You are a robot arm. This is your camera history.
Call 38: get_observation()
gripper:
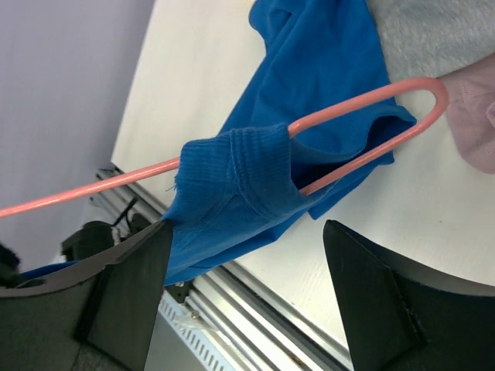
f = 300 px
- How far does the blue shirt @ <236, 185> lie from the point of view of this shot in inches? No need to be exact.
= 5
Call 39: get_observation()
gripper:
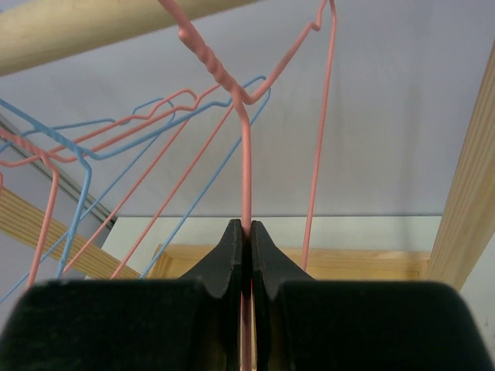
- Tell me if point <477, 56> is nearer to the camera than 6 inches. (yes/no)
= no
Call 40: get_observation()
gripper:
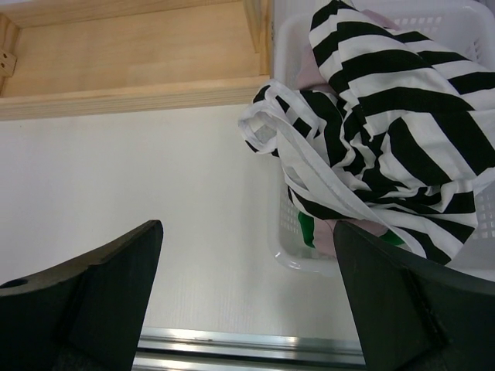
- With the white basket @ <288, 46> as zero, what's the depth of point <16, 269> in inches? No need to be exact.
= 3
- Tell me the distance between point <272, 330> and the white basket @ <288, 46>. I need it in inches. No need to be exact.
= 15
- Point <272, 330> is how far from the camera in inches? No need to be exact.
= 16
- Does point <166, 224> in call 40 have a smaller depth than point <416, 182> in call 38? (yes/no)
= no
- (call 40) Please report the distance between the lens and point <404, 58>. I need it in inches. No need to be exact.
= 10
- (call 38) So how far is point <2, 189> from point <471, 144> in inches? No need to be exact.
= 30
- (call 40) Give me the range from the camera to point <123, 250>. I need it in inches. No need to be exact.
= 4
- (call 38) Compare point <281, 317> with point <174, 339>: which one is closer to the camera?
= point <281, 317>
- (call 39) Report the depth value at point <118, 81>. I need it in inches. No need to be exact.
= 20
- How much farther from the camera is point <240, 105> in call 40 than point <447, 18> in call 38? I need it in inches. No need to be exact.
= 11
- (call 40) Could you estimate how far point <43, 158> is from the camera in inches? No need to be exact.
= 22
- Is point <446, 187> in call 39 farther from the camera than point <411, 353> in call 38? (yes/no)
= yes
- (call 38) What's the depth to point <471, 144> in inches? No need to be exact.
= 10
